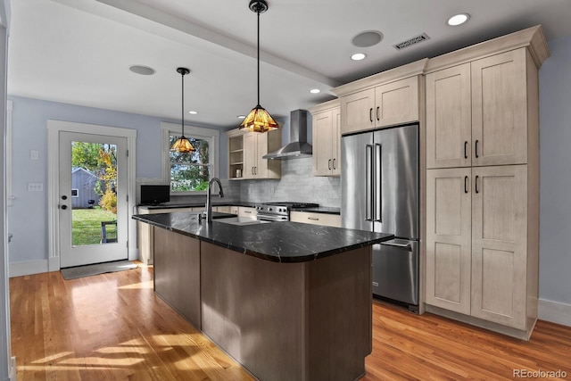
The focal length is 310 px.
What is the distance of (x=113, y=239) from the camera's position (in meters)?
5.03

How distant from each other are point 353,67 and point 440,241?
2046 millimetres

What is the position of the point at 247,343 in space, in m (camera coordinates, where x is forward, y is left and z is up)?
(1.99, 0.25, -1.00)

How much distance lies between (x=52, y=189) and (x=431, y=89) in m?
5.09

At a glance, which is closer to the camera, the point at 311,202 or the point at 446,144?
the point at 446,144

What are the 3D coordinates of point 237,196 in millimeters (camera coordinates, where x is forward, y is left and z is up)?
(6598, 1028, -135)

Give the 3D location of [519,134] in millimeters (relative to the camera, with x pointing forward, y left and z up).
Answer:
(2383, -1822, 437)

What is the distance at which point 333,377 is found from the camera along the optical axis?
1783 millimetres

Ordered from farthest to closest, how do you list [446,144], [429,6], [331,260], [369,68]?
[369,68]
[446,144]
[429,6]
[331,260]

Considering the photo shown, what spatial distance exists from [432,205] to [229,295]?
2.01 meters

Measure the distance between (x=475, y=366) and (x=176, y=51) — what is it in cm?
353

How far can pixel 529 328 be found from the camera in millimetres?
2492

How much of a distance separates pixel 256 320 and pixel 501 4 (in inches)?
110

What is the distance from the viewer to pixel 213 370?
6.67 ft

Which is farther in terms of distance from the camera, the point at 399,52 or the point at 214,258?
the point at 399,52

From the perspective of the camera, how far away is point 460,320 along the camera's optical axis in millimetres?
2775

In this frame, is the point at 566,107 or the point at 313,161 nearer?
the point at 566,107

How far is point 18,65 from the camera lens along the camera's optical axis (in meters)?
3.19

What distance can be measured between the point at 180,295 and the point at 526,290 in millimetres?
2930

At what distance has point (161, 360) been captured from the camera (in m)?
2.16

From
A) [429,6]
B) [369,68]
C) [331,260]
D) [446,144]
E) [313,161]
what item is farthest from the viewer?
[313,161]

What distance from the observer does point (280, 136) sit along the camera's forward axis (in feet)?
18.6

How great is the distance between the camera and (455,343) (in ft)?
7.78
